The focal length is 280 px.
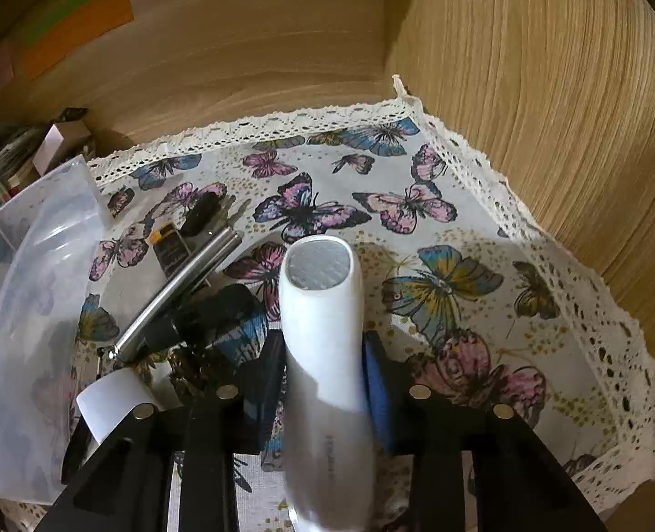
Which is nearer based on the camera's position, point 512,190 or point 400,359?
point 400,359

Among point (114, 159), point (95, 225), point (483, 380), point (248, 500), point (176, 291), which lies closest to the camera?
point (248, 500)

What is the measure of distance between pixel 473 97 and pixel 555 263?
13.7 centimetres

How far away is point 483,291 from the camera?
0.14m

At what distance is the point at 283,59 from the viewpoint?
0.28 m

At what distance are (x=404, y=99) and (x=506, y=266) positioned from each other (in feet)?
0.67

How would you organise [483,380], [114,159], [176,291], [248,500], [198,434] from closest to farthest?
1. [198,434]
2. [248,500]
3. [483,380]
4. [176,291]
5. [114,159]

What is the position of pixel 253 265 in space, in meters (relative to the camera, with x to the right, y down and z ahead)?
(-0.045, 0.000, 0.169)

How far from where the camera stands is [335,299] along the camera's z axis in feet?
0.34

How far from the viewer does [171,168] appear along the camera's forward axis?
0.836ft

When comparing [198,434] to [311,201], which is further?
[311,201]

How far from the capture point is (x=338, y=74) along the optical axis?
311mm

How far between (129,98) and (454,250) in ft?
1.38

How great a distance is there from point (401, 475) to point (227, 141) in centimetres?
32.1

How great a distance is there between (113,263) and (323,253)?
172 mm

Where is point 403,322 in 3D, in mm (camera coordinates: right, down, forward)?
(38, 28, 136)

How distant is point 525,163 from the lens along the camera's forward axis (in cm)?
13.9

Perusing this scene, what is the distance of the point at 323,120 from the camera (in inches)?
10.98

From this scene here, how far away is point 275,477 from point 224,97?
393 mm

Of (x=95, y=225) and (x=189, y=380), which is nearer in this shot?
(x=189, y=380)

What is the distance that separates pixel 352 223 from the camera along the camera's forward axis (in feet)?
0.62

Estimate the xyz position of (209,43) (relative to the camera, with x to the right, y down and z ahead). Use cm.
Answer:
(-14.3, -27.7, 24.3)

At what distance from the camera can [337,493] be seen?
7.4cm
